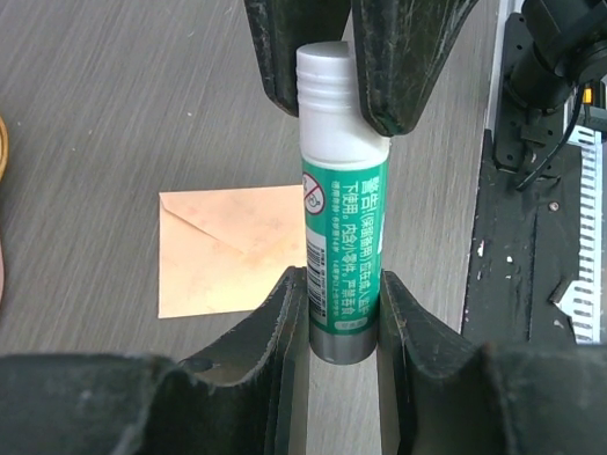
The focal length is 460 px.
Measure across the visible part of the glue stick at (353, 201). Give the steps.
Actual size ≈ 1.8 cm
Opposite edges: (305, 204), (385, 200)
Apparent size = √((385 - 305)² + (204 - 200)²) = 80 px
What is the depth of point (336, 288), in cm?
11.2
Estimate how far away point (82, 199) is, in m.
0.398
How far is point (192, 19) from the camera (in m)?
0.473
